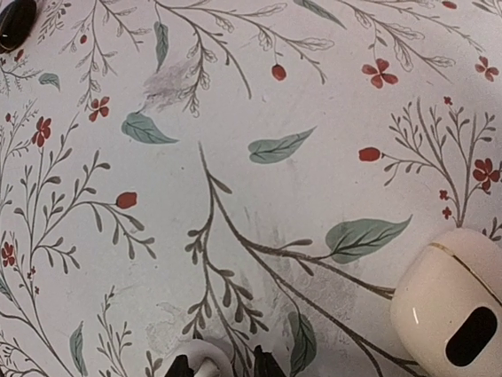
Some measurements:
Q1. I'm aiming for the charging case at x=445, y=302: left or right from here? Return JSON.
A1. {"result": "right"}

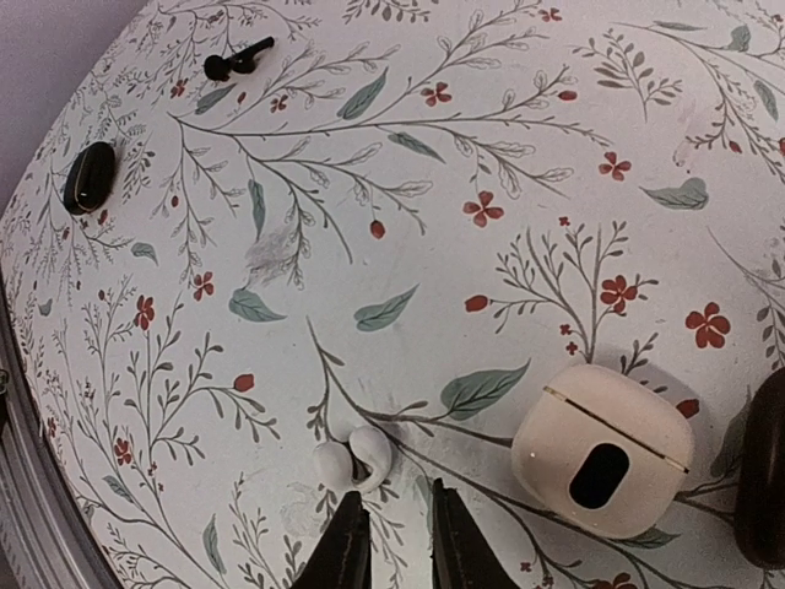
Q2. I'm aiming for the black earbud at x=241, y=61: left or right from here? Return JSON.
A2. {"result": "left"}

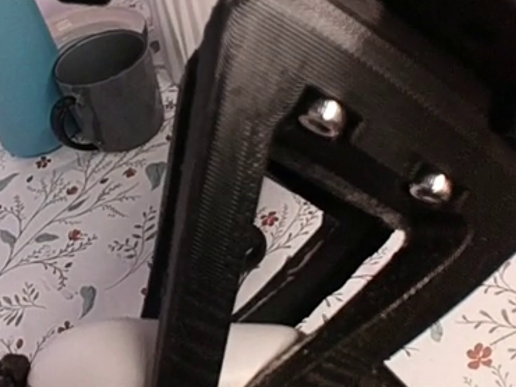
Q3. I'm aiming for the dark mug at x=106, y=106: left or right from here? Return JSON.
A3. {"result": "left"}

